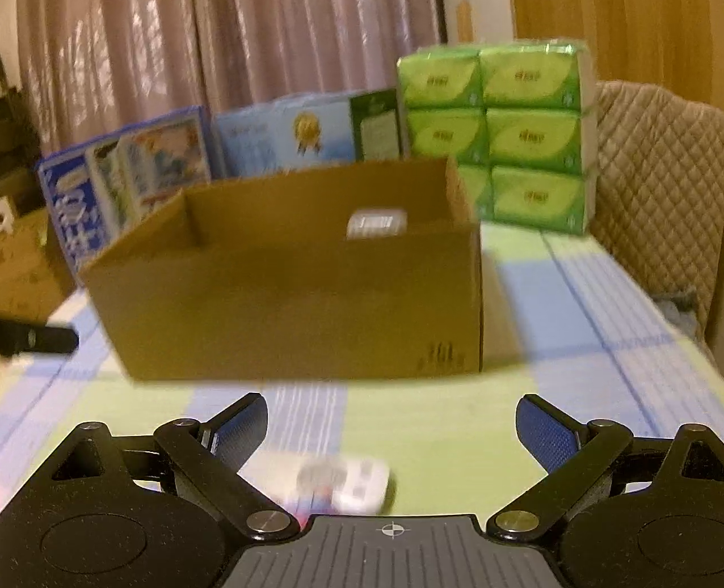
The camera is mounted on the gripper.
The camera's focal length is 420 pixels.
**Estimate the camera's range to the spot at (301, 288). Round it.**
12 in.

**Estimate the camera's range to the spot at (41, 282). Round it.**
39 in.

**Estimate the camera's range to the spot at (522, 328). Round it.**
14 in.

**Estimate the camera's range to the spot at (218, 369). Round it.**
14 in.

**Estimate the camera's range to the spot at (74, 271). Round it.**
22 in.

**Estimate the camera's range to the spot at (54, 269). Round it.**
39 in.

